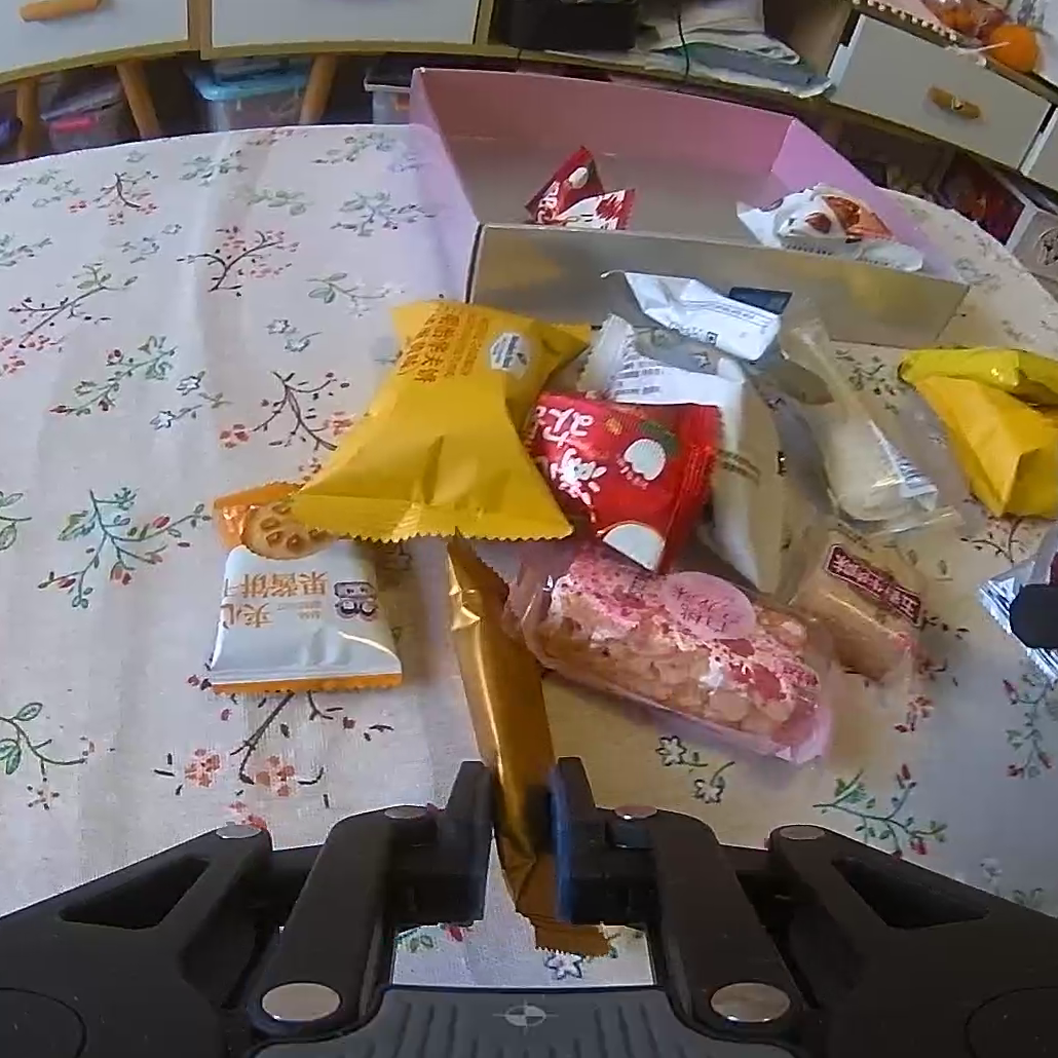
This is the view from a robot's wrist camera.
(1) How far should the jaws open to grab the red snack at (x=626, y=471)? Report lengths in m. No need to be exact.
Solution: 0.04m.
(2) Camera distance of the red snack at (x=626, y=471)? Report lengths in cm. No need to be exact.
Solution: 20cm.
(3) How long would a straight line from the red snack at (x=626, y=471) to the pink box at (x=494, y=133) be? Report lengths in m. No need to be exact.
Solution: 0.31m.
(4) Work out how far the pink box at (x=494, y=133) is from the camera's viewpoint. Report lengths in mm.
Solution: 387mm.
